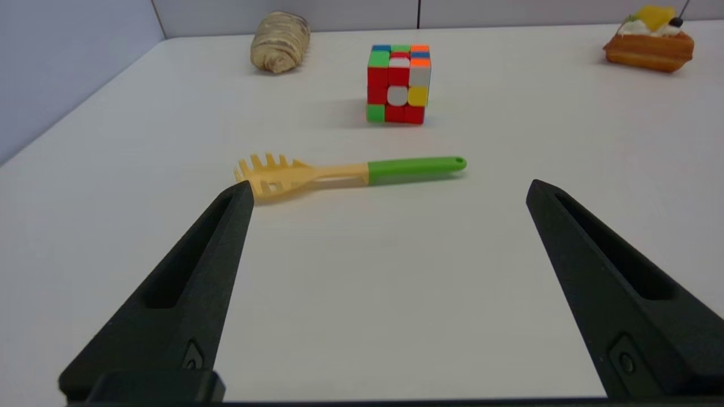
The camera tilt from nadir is 49 degrees.
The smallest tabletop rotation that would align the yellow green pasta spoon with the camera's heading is 87 degrees.
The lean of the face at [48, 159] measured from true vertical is 90 degrees.
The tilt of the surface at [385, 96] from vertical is 3 degrees.
